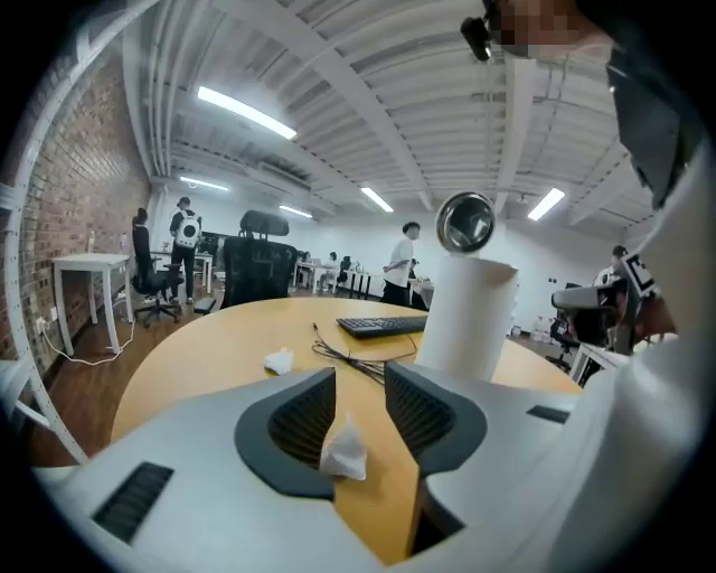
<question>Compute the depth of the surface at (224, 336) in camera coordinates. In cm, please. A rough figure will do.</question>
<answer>Around 30 cm</answer>
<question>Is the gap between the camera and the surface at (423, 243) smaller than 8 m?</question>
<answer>Yes</answer>
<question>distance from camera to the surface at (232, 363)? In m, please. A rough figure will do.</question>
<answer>Around 0.23 m</answer>
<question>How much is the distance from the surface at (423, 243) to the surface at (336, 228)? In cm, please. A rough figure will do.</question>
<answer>Around 263 cm</answer>
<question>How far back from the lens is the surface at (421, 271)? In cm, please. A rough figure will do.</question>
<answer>Around 398 cm</answer>
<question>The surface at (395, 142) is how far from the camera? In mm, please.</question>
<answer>Around 1883 mm</answer>
